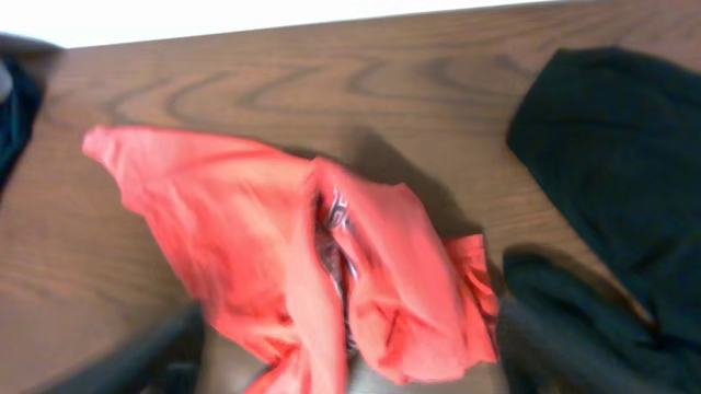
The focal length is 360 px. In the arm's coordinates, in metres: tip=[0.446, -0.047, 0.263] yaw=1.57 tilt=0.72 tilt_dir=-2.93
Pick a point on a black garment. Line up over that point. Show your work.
Black garment: pixel (605, 141)
Going straight down, the gripper lands at: (391, 306)
Offset right in the image ≈ 0.200 m
Offset up in the image ≈ 0.149 m
Image right, in the arm's axes = (cos(yaw), sin(yaw)) = (cos(1.57), sin(1.57)) = (0.001, 1.000)
Image up, in the arm's axes = (-sin(yaw), cos(yaw)) = (-1.000, 0.001)
Move = offset right × image right + offset up × image up = 0.200 × (0.001, 1.000) + 0.149 × (-1.000, 0.001) = (-0.149, 0.200) m
Target = tip + move = (0.446, -0.047) + (-0.149, 0.200) = (0.297, 0.153) m
Distance to move = √((-0.149)² + 0.200²) = 0.249 m
Lined up to begin with (within 0.02 m)? 0.249 ≥ 0.02, so no
